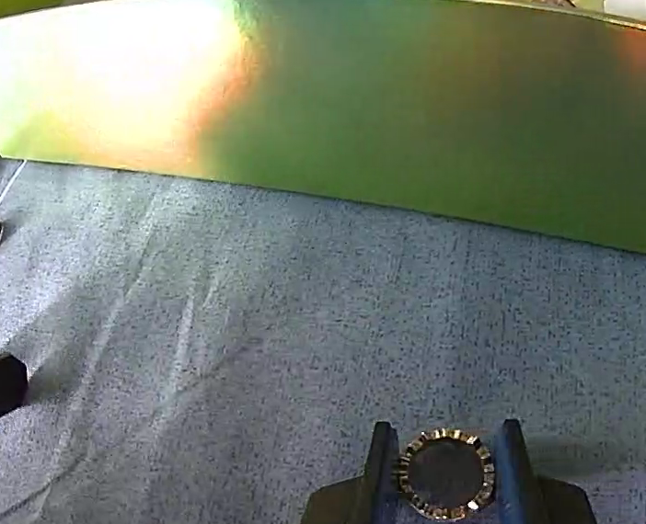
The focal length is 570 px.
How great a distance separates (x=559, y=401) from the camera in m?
0.126

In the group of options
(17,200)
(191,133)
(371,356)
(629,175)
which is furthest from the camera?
(17,200)

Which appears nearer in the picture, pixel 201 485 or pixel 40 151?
pixel 201 485

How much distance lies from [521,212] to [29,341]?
16.1 cm

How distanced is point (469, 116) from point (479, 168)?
0.018m

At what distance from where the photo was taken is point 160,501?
13.2 centimetres

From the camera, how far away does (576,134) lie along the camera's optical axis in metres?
0.121

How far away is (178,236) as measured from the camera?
18.4 centimetres

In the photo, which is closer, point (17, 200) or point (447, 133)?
point (447, 133)

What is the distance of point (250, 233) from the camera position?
0.178m

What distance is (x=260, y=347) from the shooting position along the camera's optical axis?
0.501ft

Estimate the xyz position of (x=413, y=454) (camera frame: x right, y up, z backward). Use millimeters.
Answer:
(20, -44, -123)

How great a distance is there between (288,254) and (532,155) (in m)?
0.076

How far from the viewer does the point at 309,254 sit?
16.8 cm

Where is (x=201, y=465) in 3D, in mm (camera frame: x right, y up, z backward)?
(-32, -50, -135)

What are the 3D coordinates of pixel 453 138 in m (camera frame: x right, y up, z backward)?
(0.032, 0.031, -0.137)

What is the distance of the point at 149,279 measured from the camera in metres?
0.176

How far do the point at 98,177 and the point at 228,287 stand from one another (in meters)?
0.087

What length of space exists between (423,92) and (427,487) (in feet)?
0.300

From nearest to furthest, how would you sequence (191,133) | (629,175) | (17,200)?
(629,175) → (191,133) → (17,200)

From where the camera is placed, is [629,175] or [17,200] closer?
[629,175]

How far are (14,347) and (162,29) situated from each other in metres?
0.112

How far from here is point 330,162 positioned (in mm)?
163
